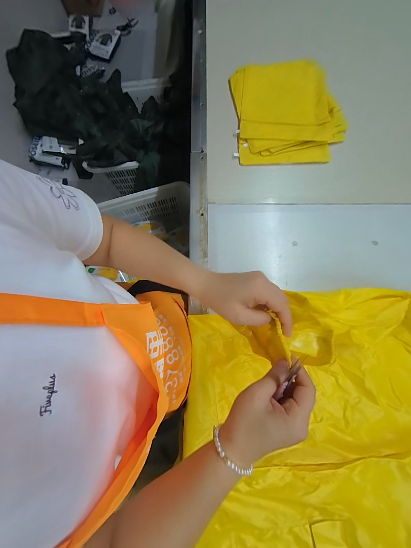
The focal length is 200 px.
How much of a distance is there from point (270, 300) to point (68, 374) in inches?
8.05

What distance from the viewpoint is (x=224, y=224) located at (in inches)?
21.47

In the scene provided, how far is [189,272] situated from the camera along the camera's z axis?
0.926 feet

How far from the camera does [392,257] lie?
0.523 meters

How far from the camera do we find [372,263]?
517 millimetres

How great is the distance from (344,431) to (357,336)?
0.207 metres

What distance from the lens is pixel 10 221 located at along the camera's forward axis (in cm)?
15.4

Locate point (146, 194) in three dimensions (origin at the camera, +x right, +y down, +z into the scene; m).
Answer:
(-0.308, -0.413, 1.015)

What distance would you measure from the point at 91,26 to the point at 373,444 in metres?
3.044

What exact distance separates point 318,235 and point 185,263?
422mm

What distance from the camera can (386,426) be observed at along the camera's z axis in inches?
16.62

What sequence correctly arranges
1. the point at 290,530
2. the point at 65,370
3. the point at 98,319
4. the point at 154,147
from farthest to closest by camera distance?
the point at 154,147 → the point at 290,530 → the point at 98,319 → the point at 65,370

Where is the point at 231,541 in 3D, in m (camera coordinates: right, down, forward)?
(0.050, 0.523, 0.382)

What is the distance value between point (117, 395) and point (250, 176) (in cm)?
60.0

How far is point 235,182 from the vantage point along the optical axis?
1.878 feet

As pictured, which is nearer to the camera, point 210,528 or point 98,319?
point 98,319

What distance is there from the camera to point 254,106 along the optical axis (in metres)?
0.606

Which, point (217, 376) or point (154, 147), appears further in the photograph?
point (154, 147)

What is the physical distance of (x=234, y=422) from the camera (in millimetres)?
207

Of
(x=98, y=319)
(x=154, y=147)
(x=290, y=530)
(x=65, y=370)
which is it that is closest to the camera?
(x=65, y=370)

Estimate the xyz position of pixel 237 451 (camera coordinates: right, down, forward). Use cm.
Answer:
(3.2, 17.9, 19.7)

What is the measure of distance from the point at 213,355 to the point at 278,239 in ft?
1.144

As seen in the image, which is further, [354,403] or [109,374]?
[354,403]
